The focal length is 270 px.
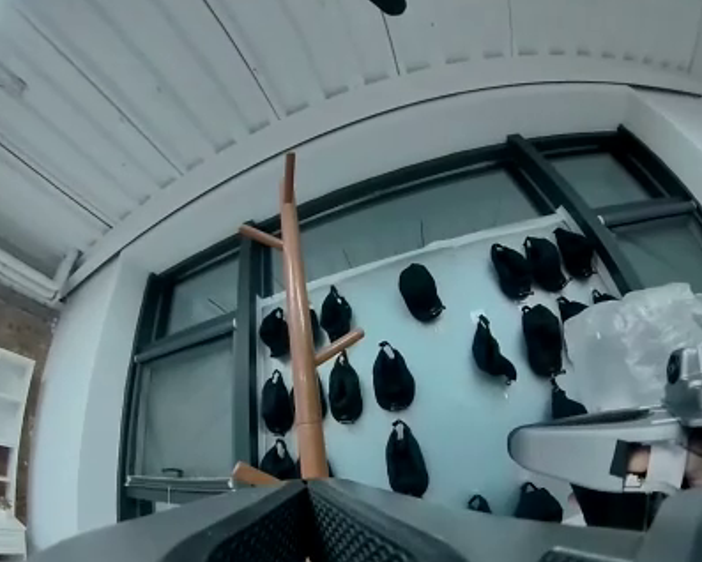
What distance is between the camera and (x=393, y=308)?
45.76 inches

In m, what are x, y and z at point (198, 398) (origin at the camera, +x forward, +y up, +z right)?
(1.104, -0.568, -0.762)

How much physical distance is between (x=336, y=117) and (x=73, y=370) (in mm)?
2247

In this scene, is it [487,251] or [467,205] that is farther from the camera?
[467,205]

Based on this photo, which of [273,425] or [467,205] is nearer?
[273,425]

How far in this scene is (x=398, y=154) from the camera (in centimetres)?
152.1

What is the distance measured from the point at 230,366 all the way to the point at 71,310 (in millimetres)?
1857

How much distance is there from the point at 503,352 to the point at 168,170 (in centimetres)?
211.6

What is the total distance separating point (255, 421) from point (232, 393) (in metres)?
0.215

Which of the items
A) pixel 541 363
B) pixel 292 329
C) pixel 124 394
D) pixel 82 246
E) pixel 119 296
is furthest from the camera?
pixel 82 246

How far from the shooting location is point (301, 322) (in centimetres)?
35.1

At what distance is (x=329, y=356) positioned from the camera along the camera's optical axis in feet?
1.150

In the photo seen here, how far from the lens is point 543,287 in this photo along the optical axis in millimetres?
1040

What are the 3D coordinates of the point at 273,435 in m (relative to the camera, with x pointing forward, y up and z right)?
(0.944, -0.638, -0.316)

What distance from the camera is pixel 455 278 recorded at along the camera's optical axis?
1166 mm

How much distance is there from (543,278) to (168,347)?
1914 mm

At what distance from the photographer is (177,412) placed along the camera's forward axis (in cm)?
108.9

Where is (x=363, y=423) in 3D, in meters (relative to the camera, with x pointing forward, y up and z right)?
(0.920, -0.537, 0.059)

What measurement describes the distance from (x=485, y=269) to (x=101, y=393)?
83.42 inches

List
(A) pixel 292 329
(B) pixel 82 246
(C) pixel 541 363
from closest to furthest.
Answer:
(A) pixel 292 329 < (C) pixel 541 363 < (B) pixel 82 246

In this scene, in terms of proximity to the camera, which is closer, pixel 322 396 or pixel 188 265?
pixel 322 396

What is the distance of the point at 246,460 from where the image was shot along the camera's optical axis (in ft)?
2.667

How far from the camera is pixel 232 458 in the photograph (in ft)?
2.805
